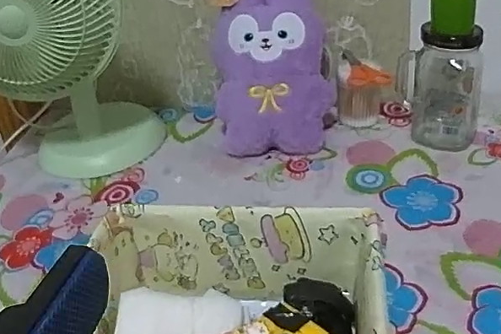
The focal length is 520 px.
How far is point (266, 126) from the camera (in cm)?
58.8
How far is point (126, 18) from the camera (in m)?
0.685
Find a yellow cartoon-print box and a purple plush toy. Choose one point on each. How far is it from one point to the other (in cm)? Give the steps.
Yellow cartoon-print box: at (171, 247), depth ≈ 36.8 cm
Purple plush toy: at (274, 95), depth ≈ 58.3 cm
Offset in the image plane ≈ 13.4 cm
Depth offset = 58.3 − 36.8 = 21.5 cm
Straight-line distance = √(offset in the image plane² + depth offset²) = √(13.4² + 21.5²) = 25.3 cm
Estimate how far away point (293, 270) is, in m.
0.366
